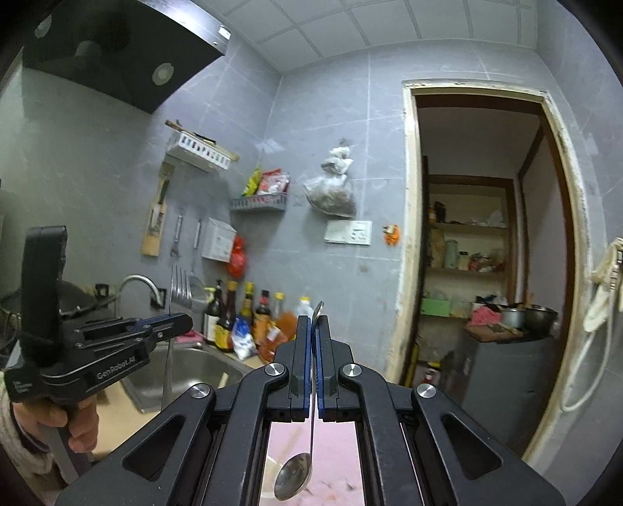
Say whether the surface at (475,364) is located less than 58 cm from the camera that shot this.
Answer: No.
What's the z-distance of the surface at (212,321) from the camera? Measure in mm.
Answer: Approximately 839 mm.
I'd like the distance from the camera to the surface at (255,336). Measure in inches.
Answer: Approximately 35.5 in.
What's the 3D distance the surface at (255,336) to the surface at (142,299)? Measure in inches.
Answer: Approximately 18.3 in.
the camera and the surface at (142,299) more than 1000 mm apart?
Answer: No.
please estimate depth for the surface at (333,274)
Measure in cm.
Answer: Approximately 86.0 cm.
